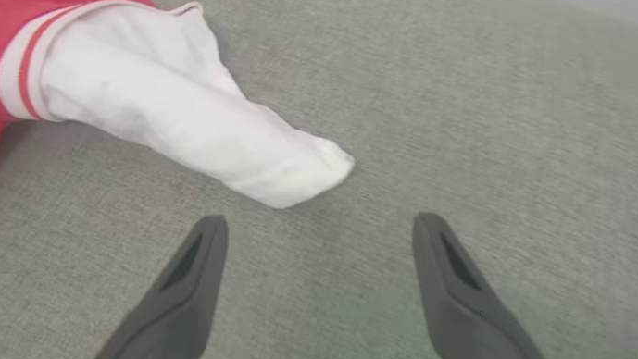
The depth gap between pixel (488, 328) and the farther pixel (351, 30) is 0.160 m.
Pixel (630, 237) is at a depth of 0.189 m.
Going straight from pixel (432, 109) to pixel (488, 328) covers 0.150 m.
